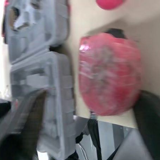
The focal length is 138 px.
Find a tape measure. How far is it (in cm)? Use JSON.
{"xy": [108, 71], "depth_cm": 8.1}
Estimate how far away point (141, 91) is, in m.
0.086
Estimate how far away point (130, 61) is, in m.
0.077
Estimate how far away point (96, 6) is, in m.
0.116
